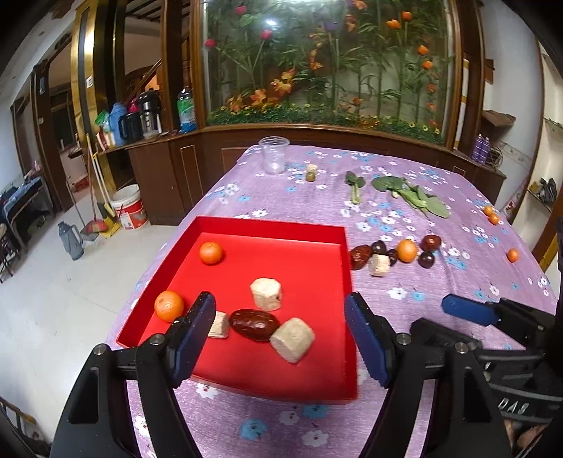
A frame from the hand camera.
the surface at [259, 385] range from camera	6.6 in
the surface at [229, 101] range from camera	48.9 in
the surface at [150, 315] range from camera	8.5 in
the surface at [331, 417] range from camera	5.5 in
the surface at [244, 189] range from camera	18.8 in
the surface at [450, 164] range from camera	46.2 in
